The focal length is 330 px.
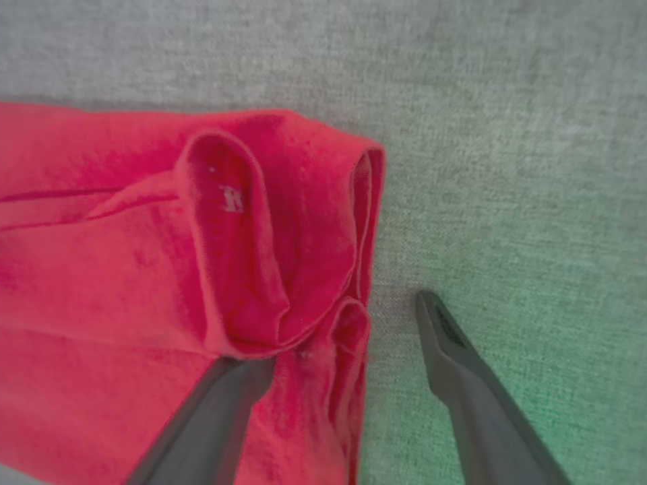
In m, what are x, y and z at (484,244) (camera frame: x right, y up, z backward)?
(0.040, -0.001, -0.081)

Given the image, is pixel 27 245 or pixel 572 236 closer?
pixel 572 236

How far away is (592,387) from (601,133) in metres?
0.064

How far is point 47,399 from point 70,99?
104mm

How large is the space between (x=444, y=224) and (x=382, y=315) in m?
0.029

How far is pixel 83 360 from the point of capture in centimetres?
11.4

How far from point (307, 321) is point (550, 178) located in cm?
6.8

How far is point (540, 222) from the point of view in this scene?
0.254 ft

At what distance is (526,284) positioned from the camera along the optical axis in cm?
8.0

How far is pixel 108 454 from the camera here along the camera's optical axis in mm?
120

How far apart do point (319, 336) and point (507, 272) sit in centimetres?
5.1

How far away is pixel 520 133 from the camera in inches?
2.98

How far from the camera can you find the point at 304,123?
0.267 ft

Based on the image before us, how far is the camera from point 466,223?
0.081 m

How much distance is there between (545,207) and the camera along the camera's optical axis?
7.7cm

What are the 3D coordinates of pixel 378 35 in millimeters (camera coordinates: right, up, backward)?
(14, 51, -81)

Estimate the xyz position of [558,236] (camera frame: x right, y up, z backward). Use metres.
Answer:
(0.057, 0.002, -0.077)

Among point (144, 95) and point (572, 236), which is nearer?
point (572, 236)

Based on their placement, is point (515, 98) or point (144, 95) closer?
point (515, 98)

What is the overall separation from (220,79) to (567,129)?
0.292 ft

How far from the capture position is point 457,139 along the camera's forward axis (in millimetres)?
79
